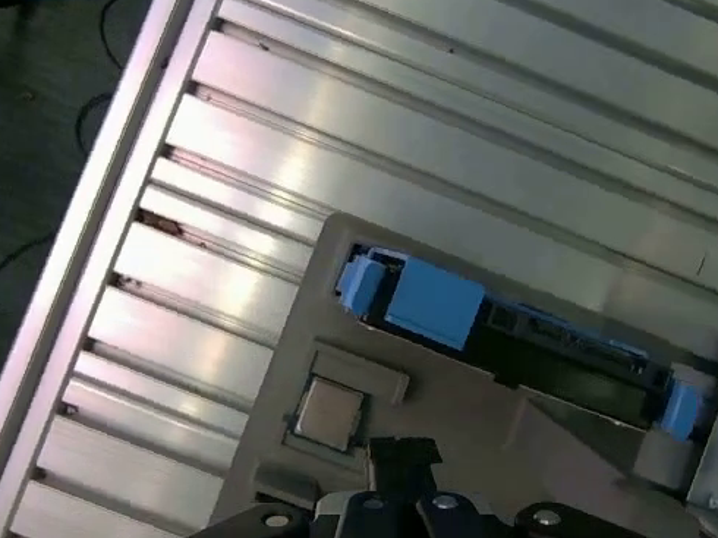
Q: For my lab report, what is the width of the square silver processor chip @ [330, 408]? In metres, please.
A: Roughly 0.032 metres.
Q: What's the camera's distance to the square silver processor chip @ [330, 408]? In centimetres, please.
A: Its depth is about 32.0 centimetres.
